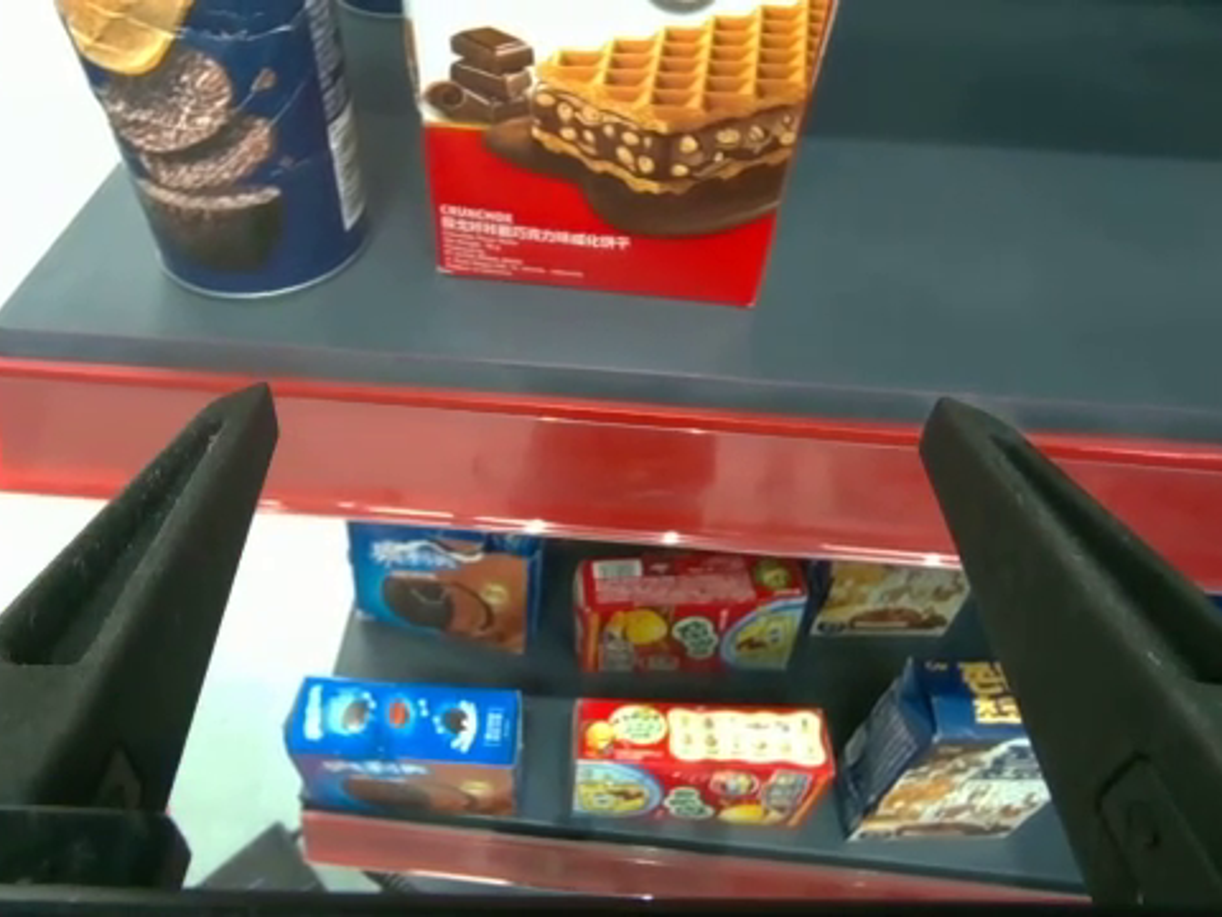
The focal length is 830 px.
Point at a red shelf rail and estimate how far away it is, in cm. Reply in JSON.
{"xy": [563, 467], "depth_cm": 22.3}
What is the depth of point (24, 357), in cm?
23.3
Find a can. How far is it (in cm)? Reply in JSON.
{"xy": [217, 72], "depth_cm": 19.6}
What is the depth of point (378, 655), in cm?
60.8
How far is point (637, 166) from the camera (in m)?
0.210
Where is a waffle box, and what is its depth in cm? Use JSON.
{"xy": [614, 110], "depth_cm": 20.0}
